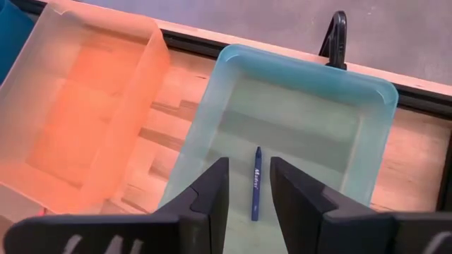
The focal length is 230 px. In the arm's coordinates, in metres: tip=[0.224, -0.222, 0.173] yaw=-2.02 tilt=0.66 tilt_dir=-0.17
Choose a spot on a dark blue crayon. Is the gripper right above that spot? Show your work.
Dark blue crayon: at (255, 181)
Where the gripper would land: (269, 182)
Gap right in the picture ≈ -0.017 m
Gap up in the picture ≈ -0.001 m
Picture right, in the arm's axes = (cos(yaw), sin(yaw)) = (cos(-2.02), sin(-2.02)) = (-0.434, -0.901)
Picture up, in the arm's axes = (-sin(yaw), cos(yaw)) = (0.901, -0.434)
Move = gap right × picture right + gap up × picture up = -0.017 × (-0.434, -0.901) + (-0.001) × (0.901, -0.434) = (0.006, 0.016) m
Target = tip + move = (0.224, -0.222) + (0.006, 0.016) = (0.230, -0.206) m
Distance to move = √(0.006² + 0.016²) = 0.017 m
Lined up (within 0.02 m)? 0.017 < 0.02, so yes
